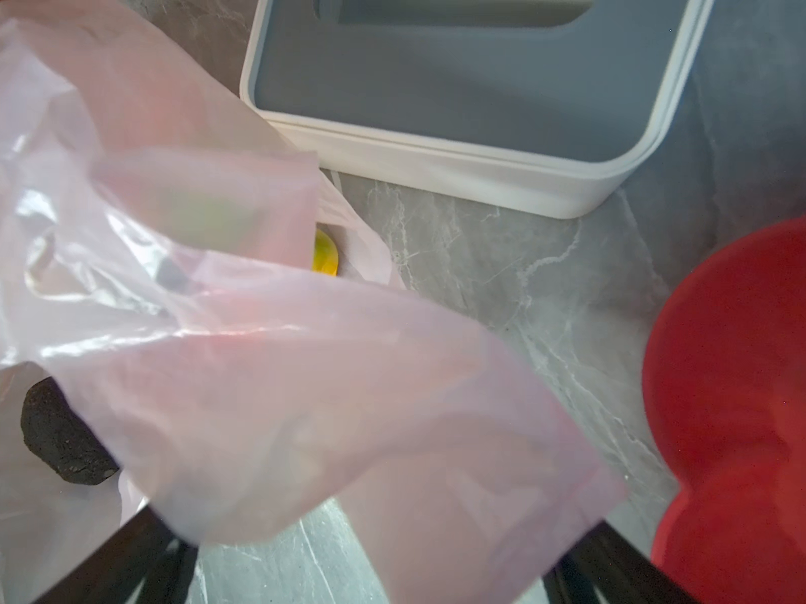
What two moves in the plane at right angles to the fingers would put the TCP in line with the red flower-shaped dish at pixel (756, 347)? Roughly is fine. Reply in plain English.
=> 147 mm to the right and 13 mm up in the tool frame.
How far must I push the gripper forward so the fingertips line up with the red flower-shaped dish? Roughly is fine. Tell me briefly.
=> 43 mm forward.
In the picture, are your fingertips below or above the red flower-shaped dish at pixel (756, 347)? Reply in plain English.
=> In the picture, the fingertips are below the red flower-shaped dish at pixel (756, 347).
